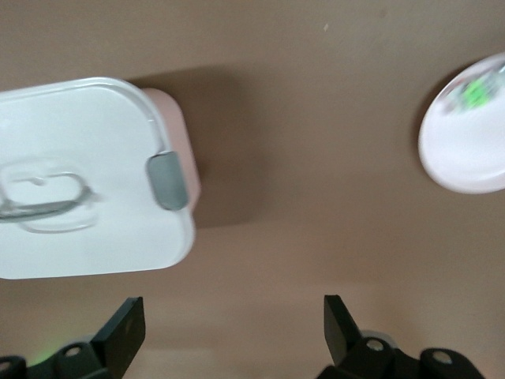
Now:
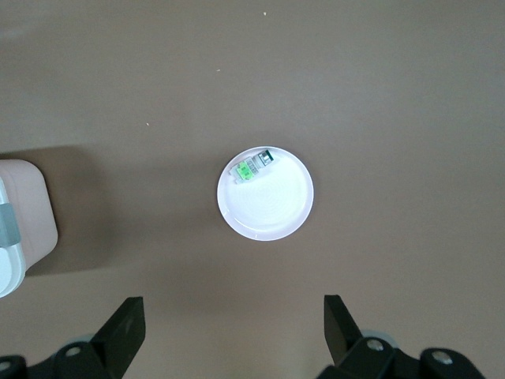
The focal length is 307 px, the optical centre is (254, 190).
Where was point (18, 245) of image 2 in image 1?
[187, 207]
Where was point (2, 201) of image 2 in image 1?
[168, 149]
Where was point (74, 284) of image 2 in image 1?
[216, 240]
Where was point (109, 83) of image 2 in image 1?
out of view
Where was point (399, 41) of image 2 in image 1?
out of view
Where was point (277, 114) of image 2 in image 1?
out of view
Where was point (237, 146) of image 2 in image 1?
[463, 56]
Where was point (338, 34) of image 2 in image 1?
out of view
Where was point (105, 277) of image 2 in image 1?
[254, 233]
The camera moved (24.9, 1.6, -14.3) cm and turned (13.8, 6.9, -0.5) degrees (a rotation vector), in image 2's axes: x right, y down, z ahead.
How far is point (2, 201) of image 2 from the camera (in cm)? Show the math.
In image 1: (168, 149)
Lens distortion: small
Corrected for the turn = (168, 149) rotated by (-13.8, -6.9, 0.5) degrees = (127, 222)
Parallax in x = 127 - 2 = 125 px
Pixels from centre = 127 - 254 = -127 px
Depth = (focal length * move right - pixels from centre * move ahead) / parallax = (307 * 24.9 - (-127) * (-14.3)) / 125 = (7644.3 - 1816.1) / 125 = 5828.2 / 125 = 46.6 cm
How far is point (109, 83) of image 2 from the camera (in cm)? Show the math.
In image 1: out of view, so can't triangulate
Depth ~ 56.7 cm
